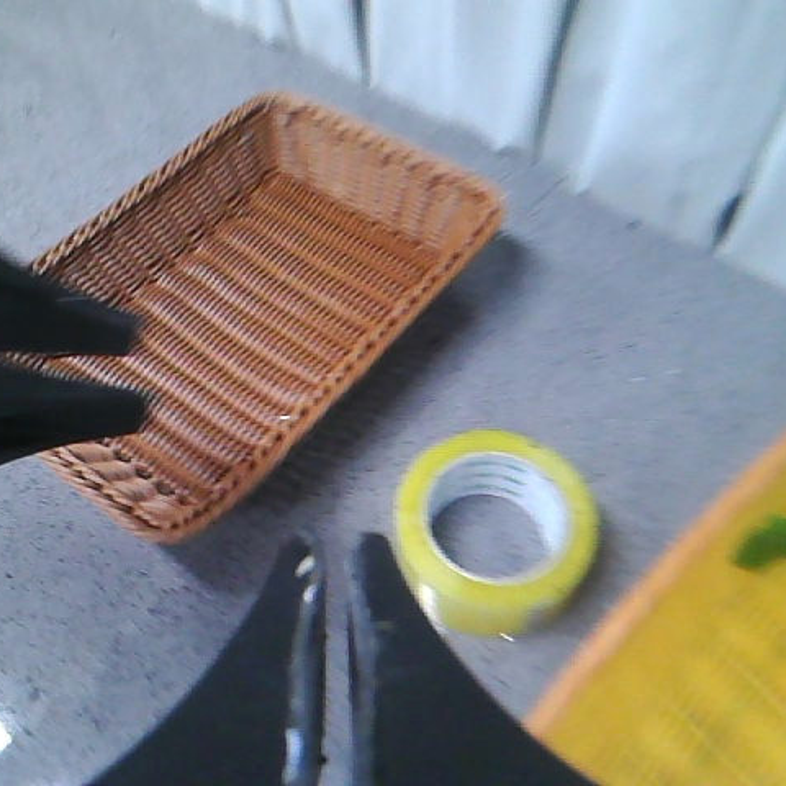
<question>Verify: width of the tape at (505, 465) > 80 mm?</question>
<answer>Yes</answer>
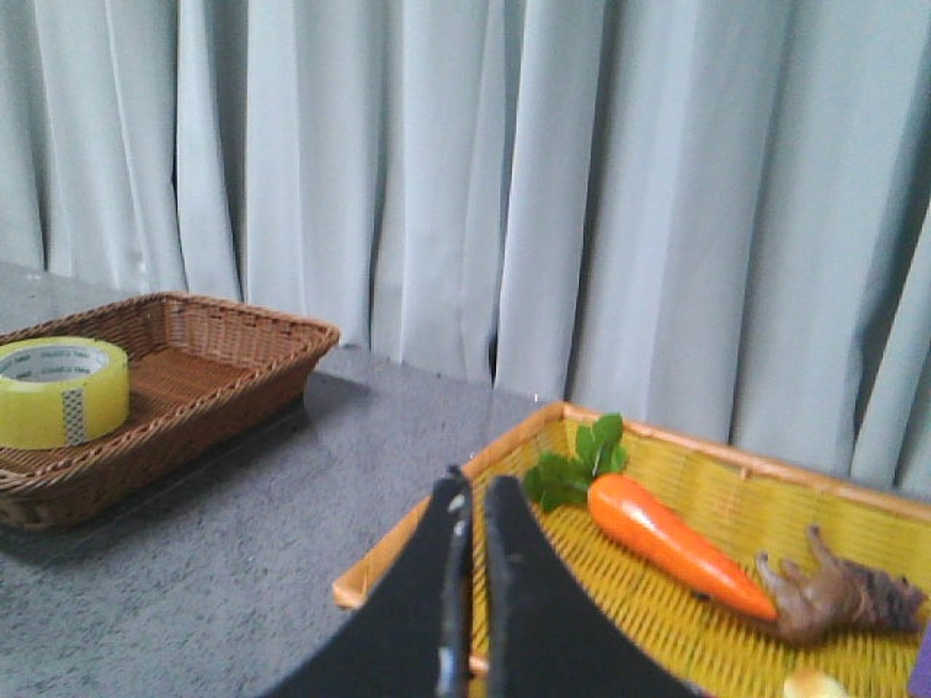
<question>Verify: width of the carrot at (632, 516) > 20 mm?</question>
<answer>Yes</answer>
